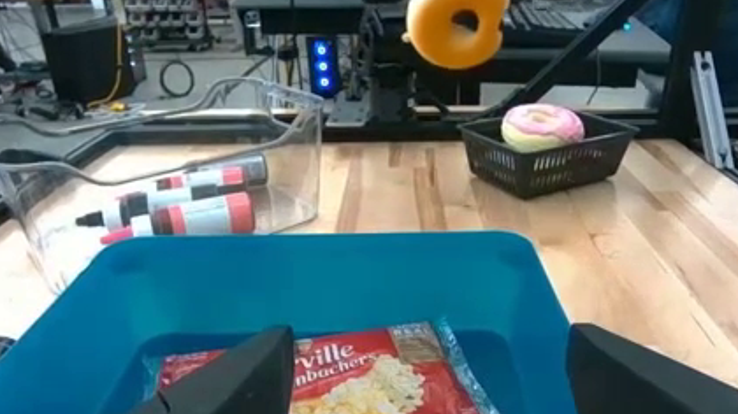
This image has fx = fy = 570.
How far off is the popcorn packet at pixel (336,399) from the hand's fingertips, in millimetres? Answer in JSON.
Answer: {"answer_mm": 191}
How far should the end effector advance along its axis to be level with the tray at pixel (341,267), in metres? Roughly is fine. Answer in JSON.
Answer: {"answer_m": 0.23}
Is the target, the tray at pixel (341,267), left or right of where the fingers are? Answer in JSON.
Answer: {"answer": "left"}
